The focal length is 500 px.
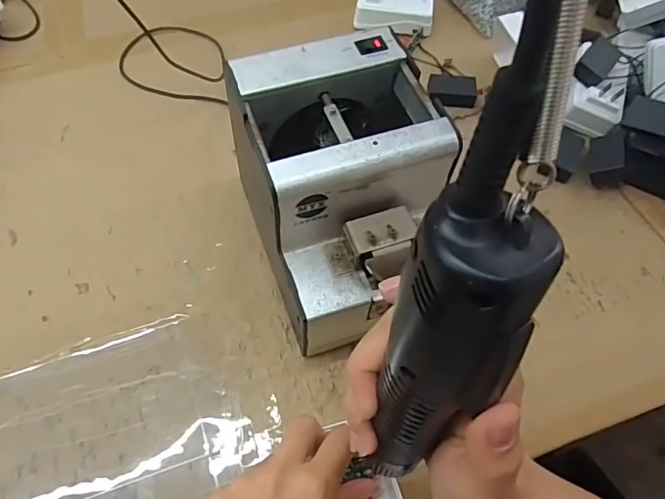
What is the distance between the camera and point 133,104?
51.0cm

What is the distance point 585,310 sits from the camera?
1.360ft

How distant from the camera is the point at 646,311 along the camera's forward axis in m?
0.418

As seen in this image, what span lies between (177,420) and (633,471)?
105.7 cm

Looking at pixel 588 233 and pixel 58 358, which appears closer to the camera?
pixel 58 358

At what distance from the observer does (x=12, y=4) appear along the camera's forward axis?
1.910 ft

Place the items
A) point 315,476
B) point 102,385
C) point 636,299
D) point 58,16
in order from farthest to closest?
point 58,16 > point 636,299 > point 102,385 > point 315,476

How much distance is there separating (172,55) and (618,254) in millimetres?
487

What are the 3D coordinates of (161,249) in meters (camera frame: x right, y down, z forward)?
(-0.150, 0.000, 0.426)

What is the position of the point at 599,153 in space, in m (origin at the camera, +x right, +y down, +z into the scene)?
(0.249, -0.089, 0.479)

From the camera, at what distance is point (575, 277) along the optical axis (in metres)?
0.430

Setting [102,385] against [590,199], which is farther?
[590,199]

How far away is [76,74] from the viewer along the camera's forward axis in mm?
533

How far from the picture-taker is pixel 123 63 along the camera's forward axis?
0.539 m

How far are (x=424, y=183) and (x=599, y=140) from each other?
0.250 metres

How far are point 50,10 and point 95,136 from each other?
8.80 inches

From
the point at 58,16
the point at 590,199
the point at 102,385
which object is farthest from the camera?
the point at 58,16

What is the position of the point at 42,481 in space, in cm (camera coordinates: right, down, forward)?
(-20.0, 16.0, 32.9)

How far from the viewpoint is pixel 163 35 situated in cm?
56.1

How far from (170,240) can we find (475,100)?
338mm

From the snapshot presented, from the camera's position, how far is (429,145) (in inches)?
12.27

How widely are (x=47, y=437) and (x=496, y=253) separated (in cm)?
35.1

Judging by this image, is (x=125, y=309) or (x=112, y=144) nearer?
(x=125, y=309)
